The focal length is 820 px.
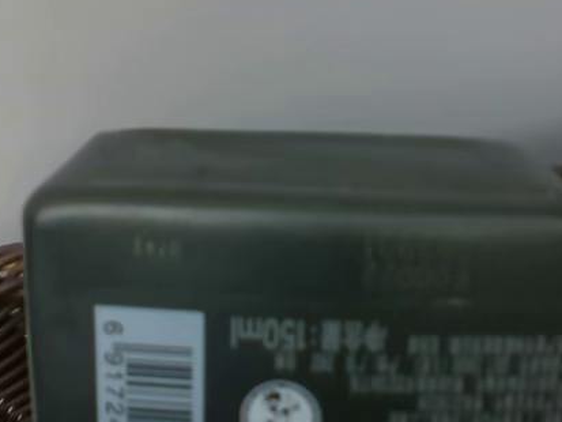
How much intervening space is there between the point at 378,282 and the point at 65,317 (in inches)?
1.20

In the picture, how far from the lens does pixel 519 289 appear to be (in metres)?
0.078

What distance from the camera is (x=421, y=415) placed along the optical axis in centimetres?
8.2

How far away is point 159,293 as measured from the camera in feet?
0.259

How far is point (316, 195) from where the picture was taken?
7.9cm

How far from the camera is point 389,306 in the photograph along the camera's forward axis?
0.079 m

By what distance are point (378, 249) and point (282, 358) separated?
1.4cm

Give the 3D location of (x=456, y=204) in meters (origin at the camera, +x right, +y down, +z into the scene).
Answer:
(0.017, -0.001, 0.079)

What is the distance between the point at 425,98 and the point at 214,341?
0.272 metres

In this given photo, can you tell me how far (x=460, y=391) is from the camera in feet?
0.266

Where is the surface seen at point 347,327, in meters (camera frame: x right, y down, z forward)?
(0.006, 0.011, 0.079)

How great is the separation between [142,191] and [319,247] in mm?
18

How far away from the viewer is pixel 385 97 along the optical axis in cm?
33.7

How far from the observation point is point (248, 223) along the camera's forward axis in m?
0.077

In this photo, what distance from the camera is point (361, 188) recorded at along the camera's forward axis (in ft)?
0.267

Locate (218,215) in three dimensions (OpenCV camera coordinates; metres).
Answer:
(-0.006, 0.000, 0.077)

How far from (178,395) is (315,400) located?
0.53 inches
